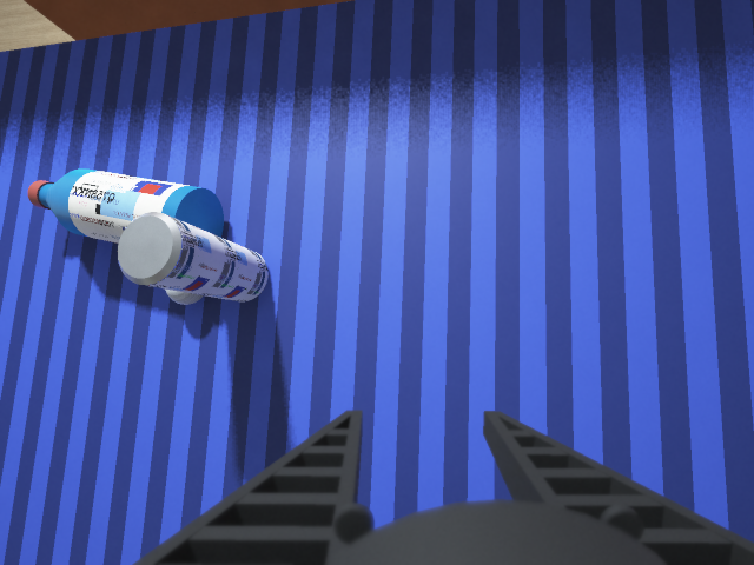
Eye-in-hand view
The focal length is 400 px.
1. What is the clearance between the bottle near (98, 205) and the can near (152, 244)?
0.014 meters.
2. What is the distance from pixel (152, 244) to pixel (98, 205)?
0.150 meters.
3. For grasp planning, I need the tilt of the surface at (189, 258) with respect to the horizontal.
90 deg.
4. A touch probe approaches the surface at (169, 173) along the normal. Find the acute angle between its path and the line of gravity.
0 deg.
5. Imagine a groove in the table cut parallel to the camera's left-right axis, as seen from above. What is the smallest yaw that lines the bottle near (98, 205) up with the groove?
13 deg.
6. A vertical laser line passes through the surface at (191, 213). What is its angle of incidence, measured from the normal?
90 deg.
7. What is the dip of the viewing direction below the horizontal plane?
75 deg.
